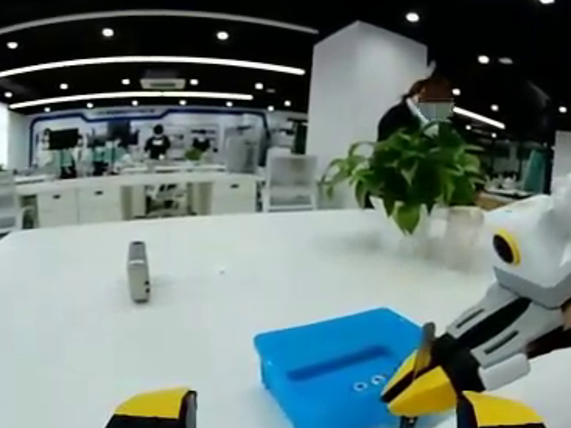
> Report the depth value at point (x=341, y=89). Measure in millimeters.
Maybe 3261 millimeters.
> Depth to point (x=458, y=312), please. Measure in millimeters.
Approximately 445 millimeters.
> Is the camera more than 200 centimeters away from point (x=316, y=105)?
Yes.
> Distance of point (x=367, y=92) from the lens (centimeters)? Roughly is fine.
That's 306 centimeters.
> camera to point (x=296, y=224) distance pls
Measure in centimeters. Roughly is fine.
I'd say 105 centimeters.
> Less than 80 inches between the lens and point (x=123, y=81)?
No.
